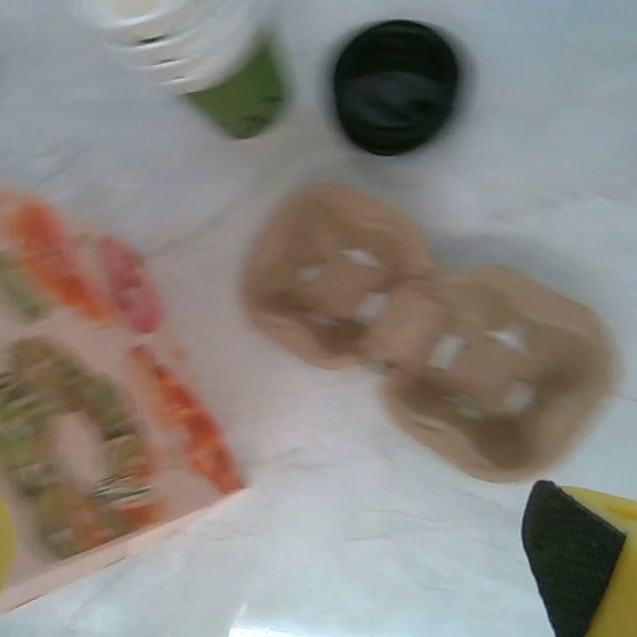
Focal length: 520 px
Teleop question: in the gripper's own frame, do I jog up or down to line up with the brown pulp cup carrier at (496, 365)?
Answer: down
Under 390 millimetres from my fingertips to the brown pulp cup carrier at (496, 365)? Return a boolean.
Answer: true
